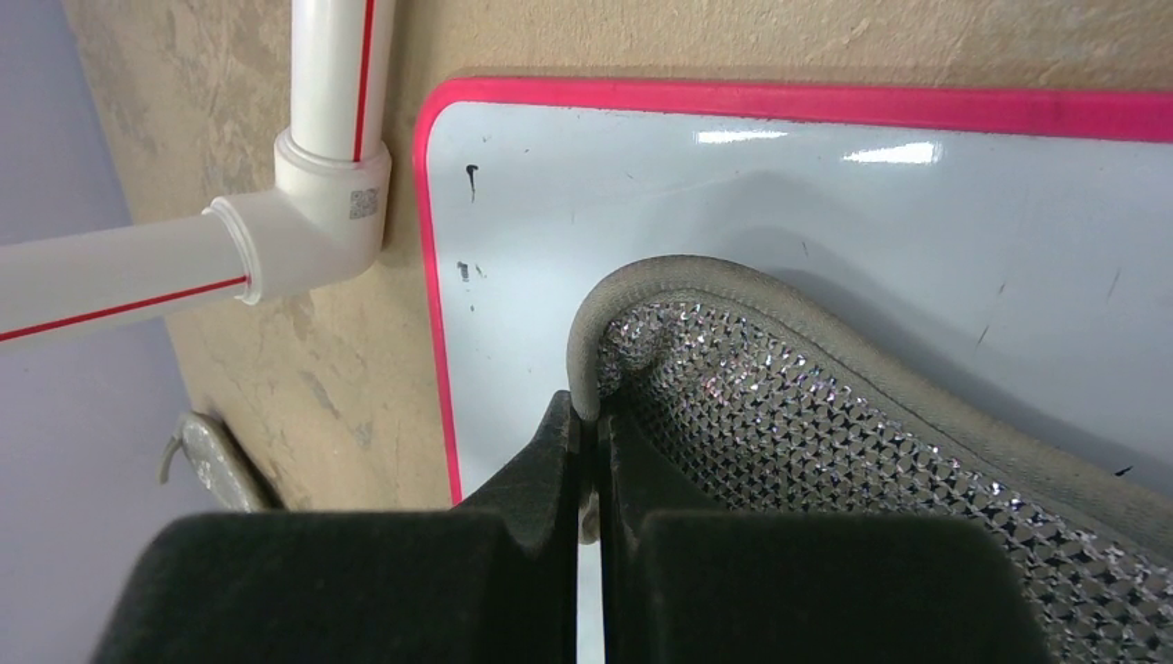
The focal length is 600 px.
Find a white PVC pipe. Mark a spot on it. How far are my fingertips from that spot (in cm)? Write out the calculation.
Where the fingertips would meet: at (590, 447), depth ≈ 14.8 cm
White PVC pipe: at (108, 277), depth ≈ 15.6 cm
Forward = object depth - fingertip depth = 15.6 - 14.8 = 0.8 cm
Right of the fingertips ≈ -12.7 cm
Down from the fingertips ≈ -4.3 cm
Distance = √(forward² + right² + down²) = √(0.8² + (-12.7)² + (-4.3)²) = 13.4 cm
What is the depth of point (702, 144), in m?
0.120
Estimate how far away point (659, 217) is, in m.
0.132
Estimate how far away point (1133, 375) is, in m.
0.086
